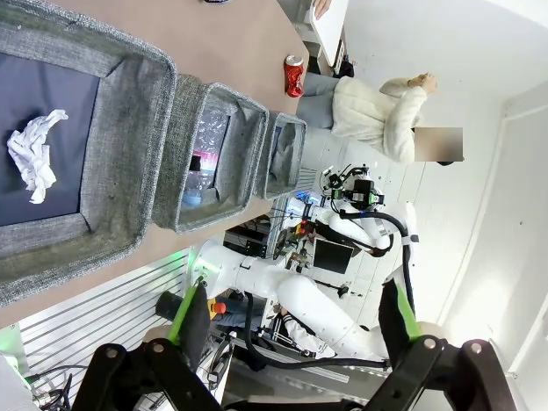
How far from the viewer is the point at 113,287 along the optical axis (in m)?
0.634

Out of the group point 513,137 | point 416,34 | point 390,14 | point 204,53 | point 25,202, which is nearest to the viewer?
point 25,202

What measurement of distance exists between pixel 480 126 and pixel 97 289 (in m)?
4.006

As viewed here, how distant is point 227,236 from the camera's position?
2.297 metres

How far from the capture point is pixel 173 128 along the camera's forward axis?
399 mm

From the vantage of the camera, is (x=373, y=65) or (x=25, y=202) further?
(x=373, y=65)

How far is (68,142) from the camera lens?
291 mm

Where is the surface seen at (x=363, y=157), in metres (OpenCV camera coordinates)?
(1.065, -0.573, 3.685)

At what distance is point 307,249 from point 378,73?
2227 millimetres

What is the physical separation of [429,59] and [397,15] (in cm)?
85.8

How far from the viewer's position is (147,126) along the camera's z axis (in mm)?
327

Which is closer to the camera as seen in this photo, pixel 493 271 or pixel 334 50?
pixel 334 50

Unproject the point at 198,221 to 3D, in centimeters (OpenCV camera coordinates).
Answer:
(-12.2, 2.6, 51.0)

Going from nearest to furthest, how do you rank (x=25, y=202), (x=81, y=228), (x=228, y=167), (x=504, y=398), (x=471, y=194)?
(x=504, y=398)
(x=25, y=202)
(x=81, y=228)
(x=228, y=167)
(x=471, y=194)

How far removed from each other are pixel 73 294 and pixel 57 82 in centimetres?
26.6

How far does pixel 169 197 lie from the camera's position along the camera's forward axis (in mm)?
414

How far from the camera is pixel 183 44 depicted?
0.429 metres

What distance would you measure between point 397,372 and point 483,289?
3340 mm

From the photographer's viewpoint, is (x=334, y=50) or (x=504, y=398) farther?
(x=334, y=50)

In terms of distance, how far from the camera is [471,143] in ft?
10.629

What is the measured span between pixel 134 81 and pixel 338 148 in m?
3.619

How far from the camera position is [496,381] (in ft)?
0.226

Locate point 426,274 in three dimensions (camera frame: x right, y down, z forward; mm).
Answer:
(1862, 840, 3530)
